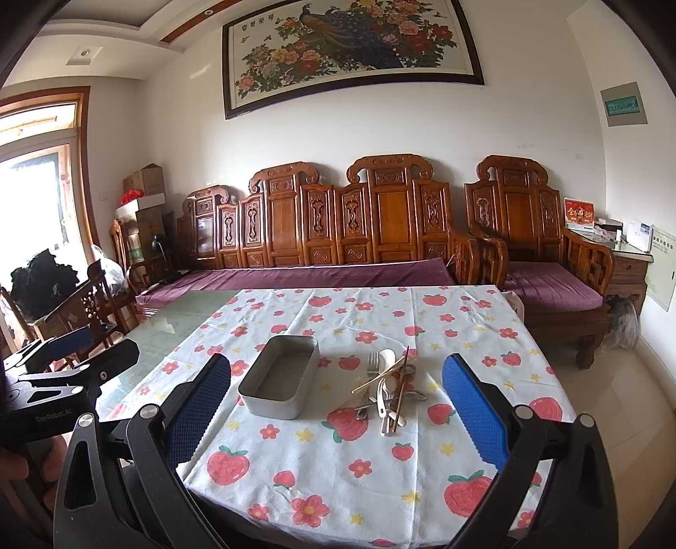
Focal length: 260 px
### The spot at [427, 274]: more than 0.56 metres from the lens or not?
yep

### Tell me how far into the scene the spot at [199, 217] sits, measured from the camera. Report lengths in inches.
about 72.2 inches

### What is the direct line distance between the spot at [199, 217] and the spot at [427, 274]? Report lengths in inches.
about 68.1 inches

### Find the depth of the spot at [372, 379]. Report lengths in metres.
about 0.506 metres

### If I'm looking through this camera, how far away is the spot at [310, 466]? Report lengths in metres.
about 0.335 metres

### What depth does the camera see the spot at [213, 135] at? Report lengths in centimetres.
about 161.3 centimetres

